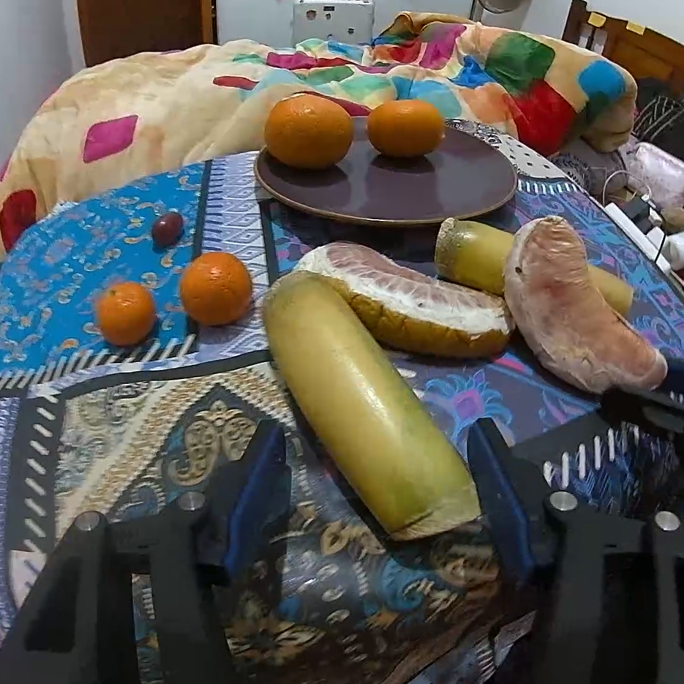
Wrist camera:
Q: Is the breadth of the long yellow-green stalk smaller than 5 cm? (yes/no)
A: yes
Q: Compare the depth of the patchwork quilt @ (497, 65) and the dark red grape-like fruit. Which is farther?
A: the patchwork quilt
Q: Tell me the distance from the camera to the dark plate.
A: 25.6 cm
